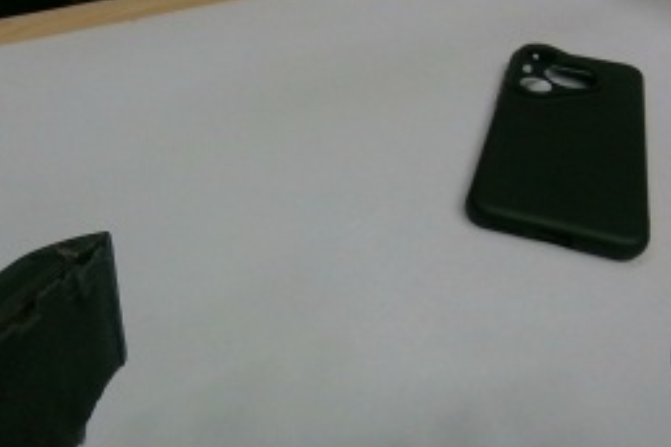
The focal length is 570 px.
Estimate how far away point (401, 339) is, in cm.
20.7
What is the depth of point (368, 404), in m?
0.189
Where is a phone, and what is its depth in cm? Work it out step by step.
Location: (557, 191)
Opposite edges: (489, 130), (646, 168)
Apparent size = sqrt((646 - 489)**2 + (168 - 130)**2) = 162 px
Physical size ~ 7.5 cm
Distance = focal length * physical size / apparent size = 570 * 7.5 / 162 = 26.4 cm
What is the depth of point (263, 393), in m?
0.191
